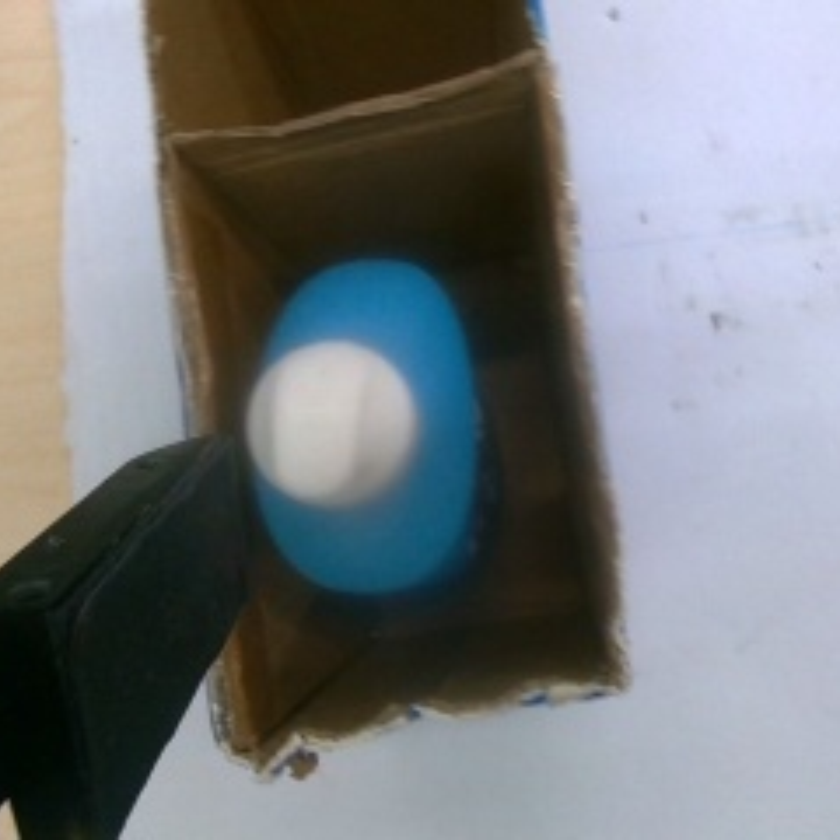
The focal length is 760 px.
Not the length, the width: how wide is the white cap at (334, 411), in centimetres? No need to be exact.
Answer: approx. 3cm
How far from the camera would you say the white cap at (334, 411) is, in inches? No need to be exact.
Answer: approx. 5in
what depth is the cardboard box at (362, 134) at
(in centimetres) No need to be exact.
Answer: approx. 19cm
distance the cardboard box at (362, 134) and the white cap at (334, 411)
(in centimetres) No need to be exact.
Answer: approx. 9cm
